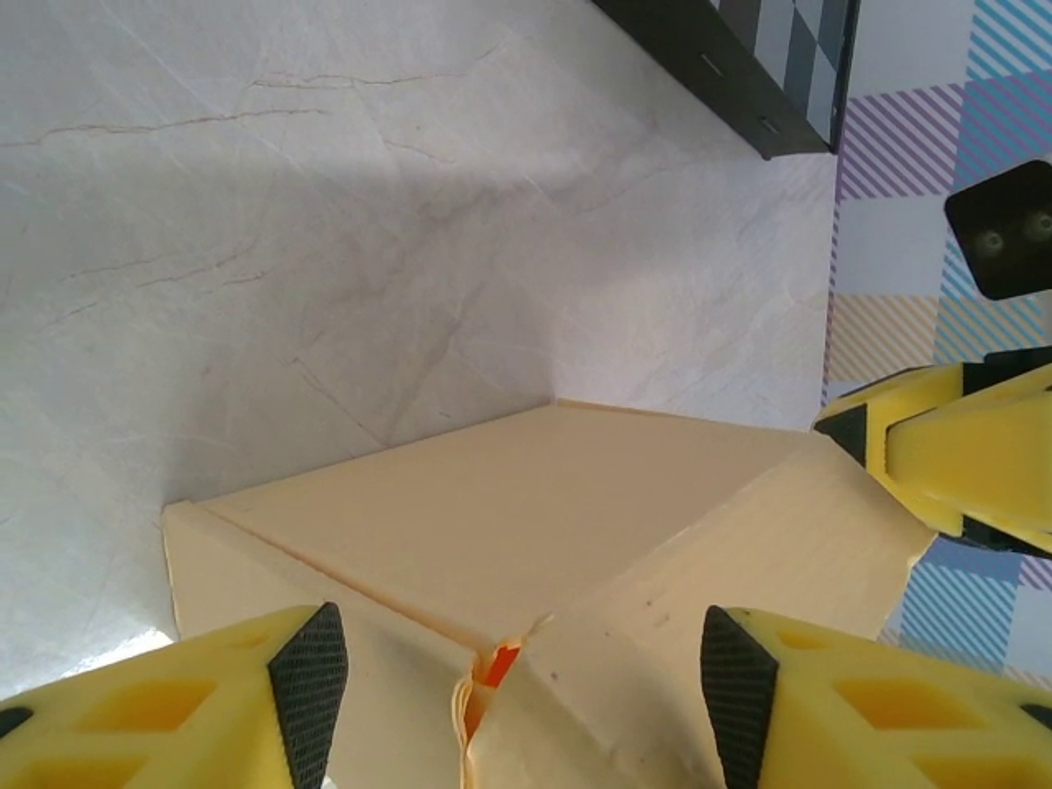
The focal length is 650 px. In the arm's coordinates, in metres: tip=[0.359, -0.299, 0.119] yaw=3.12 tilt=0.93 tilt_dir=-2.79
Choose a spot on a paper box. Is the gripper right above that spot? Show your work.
Paper box: pixel (543, 543)
Going straight down, the gripper lands at: (512, 636)
Error right in the image ≈ 0.028 m
Error up in the image ≈ 0.003 m
Image right, in the arm's axes = (cos(yaw), sin(yaw)) = (cos(3.12), sin(3.12)) = (-1.000, 0.022)
Image up, in the arm's axes = (-sin(yaw), cos(yaw)) = (-0.022, -1.000)
Move = error right * image right + error up * image up = 0.028 * (-1.000, 0.022) + 0.003 * (-0.022, -1.000) = (-0.028, -0.002) m
Target = tip + move = (0.359, -0.299) + (-0.028, -0.002) = (0.331, -0.301) m
Length of the move = sqrt((-0.028)^2 + (-0.002)^2) = 0.028 m
Lined up (within 0.02 m)? 0.028 >= 0.02, so no
